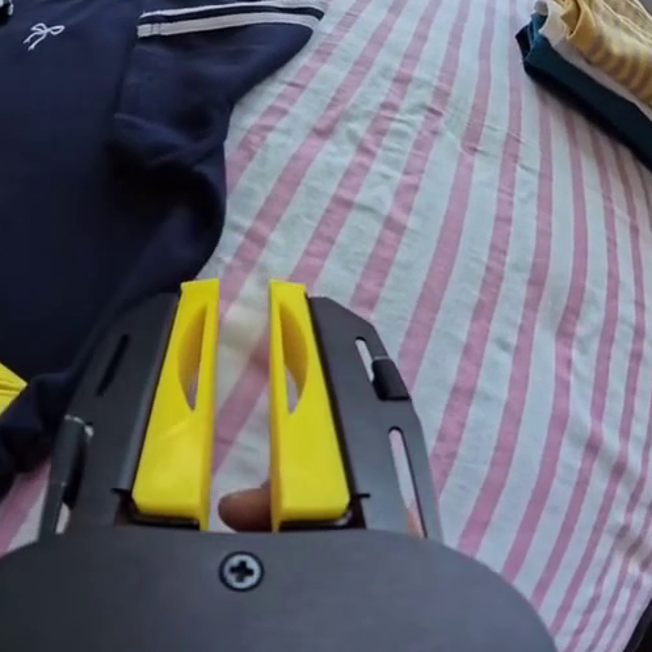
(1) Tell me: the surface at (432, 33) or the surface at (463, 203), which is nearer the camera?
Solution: The surface at (463, 203)
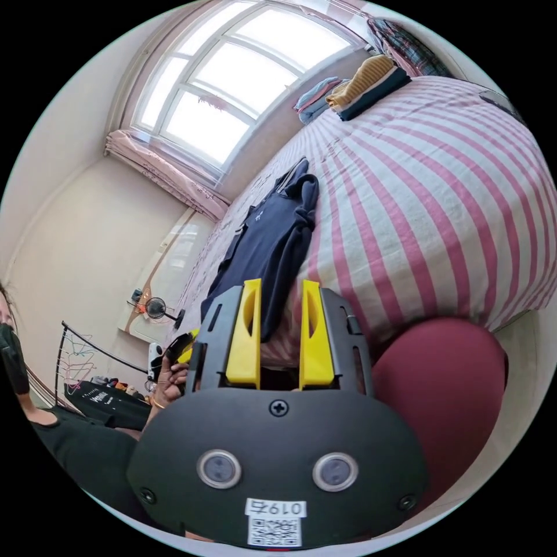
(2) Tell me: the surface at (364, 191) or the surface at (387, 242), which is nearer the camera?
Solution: The surface at (387, 242)
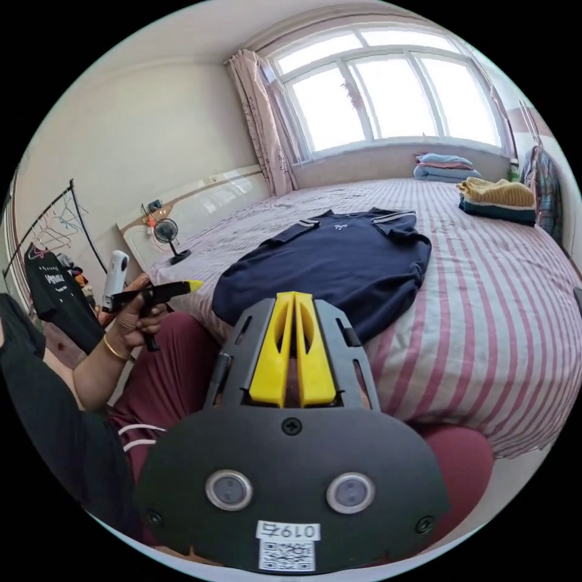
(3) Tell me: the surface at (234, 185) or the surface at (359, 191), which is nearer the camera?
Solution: The surface at (359, 191)
